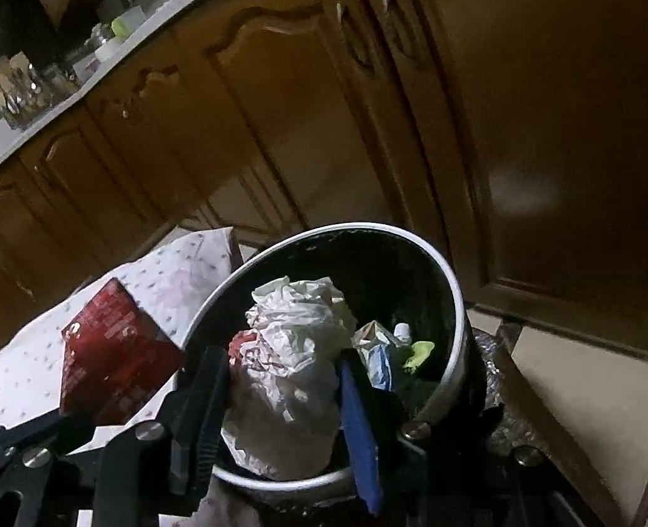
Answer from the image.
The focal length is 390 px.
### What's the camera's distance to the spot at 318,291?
Close to 13.8 centimeters.

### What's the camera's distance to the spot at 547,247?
That's 52.5 centimeters.

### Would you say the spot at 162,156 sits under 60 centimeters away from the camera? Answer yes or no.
No

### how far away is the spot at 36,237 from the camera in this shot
Looks like 123.8 centimeters.

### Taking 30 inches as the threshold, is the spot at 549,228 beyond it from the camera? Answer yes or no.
No

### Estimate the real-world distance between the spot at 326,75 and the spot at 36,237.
Close to 135.2 centimeters.

